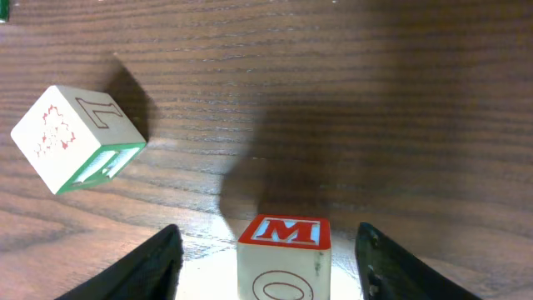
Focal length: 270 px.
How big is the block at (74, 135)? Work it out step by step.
Physical size: about 4.4 cm
Edge pixels: (42, 95), (109, 179)
Apparent size = sqrt((109 - 42)^2 + (179 - 95)^2) = 107 px
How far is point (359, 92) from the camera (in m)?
0.104
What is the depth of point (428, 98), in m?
0.099
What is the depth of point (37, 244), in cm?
14.4
